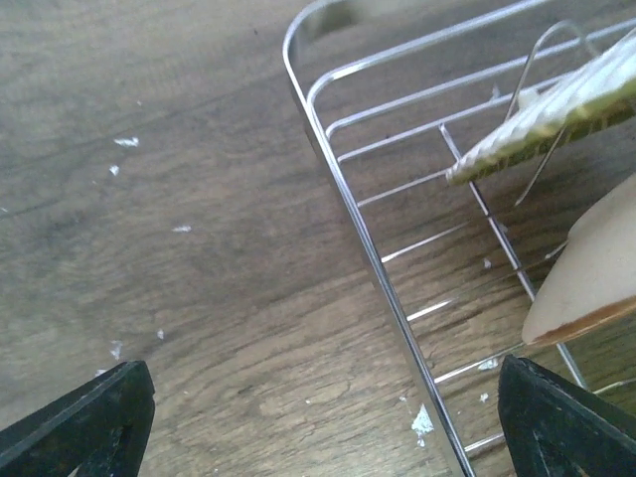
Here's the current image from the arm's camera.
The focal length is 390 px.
> What is the distance between the camera and the point at [620, 362]? Roughly is fine.
0.20 m or so.
> So how far away from us is the point at [293, 198] in this picture? Roughly is fine.
About 0.23 m.
> What's the depth to the point at [535, 221]? Roughly is fine.
Its depth is about 0.22 m.
